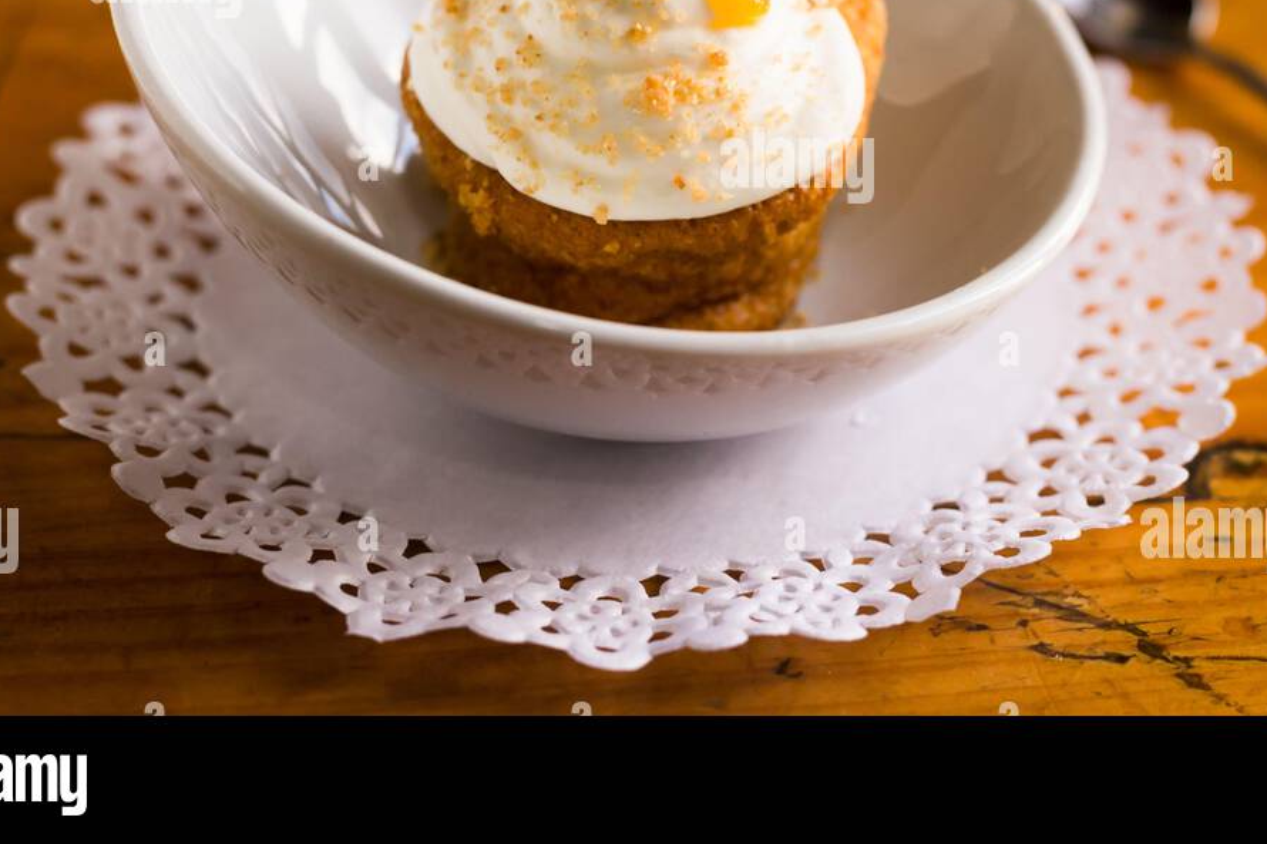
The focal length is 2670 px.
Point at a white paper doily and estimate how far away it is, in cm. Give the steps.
Position in the image: (637, 508)
Opposite edges: (73, 424), (1220, 424)
Size in pixels = 1220 - 73 = 1147 px
Actual size ≈ 15.5 cm
Distance from the camera = focal length × actual size / size in pixels = 2670 × 15.5 / 1147 = 36.1 cm
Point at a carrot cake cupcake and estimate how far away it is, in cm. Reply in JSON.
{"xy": [644, 101], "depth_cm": 34.9}
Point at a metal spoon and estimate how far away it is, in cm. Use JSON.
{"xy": [1178, 27], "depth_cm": 47.3}
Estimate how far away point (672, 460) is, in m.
0.359
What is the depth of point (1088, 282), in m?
0.408
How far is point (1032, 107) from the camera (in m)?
0.393
